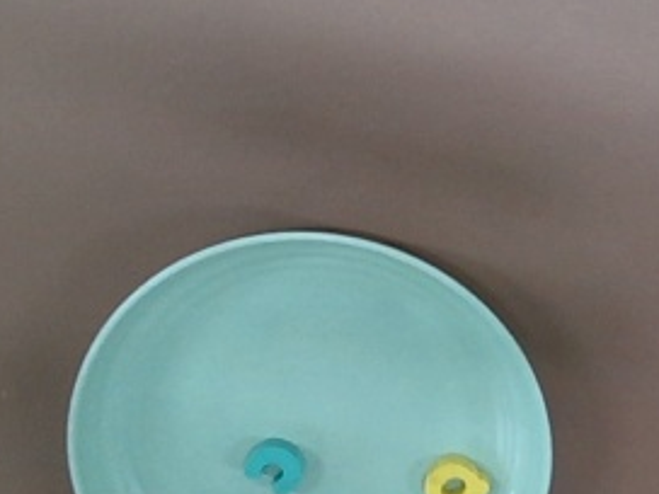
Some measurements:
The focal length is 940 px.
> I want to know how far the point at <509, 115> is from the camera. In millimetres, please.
365 mm
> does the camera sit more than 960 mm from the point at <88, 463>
no
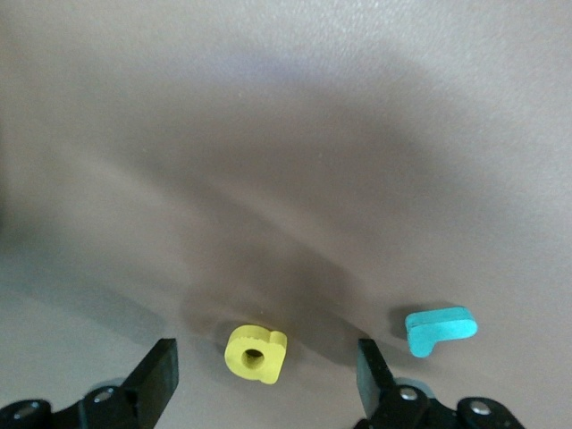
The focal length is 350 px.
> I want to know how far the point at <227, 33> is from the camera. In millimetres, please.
104 mm
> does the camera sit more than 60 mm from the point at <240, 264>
yes
